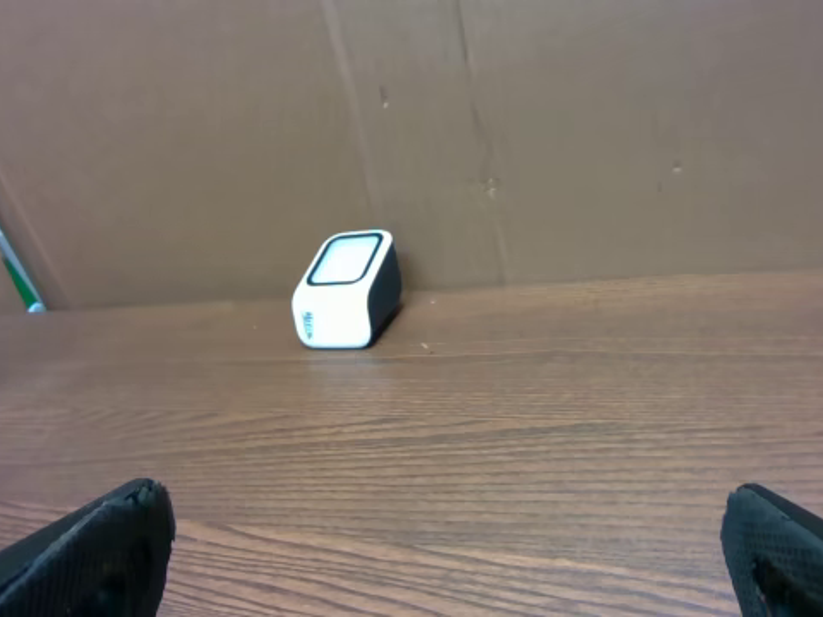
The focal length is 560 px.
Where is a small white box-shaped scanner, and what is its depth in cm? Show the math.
Location: (348, 292)
Opposite edges: (297, 289), (400, 289)
Span in pixels = 400 - 297 = 103 px
Actual span ~ 11.1 cm
Distance = focal length * actual span / span in pixels = 560 * 11.1 / 103 = 60.3 cm
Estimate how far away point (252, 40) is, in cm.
62.6
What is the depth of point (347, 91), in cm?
62.0
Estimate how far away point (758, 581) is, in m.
0.08
